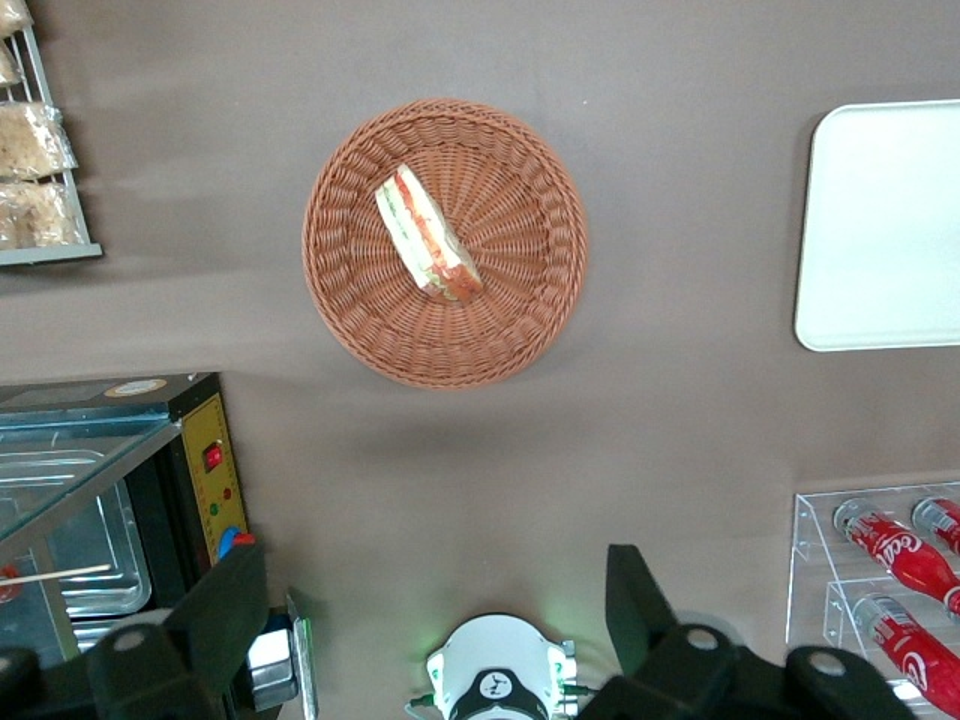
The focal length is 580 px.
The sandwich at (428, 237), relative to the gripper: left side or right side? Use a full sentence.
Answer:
To reach the sandwich at (428, 237), the hand has to go left.
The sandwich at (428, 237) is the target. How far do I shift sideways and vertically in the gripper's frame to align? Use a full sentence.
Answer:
The alignment correction needed for the sandwich at (428, 237) in the tool frame is 3.8 cm to the left and 10.9 cm up.
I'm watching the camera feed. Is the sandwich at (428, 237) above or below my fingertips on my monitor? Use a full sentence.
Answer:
The sandwich at (428, 237) appears above the fingertips in the shot.
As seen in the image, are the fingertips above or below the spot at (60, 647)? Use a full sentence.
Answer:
In the image, the fingertips are above the spot at (60, 647).
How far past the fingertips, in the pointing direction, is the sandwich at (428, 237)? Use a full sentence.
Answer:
Only counting the approach direction, the sandwich at (428, 237) is forward of the fingertip plane by 40.3 cm.
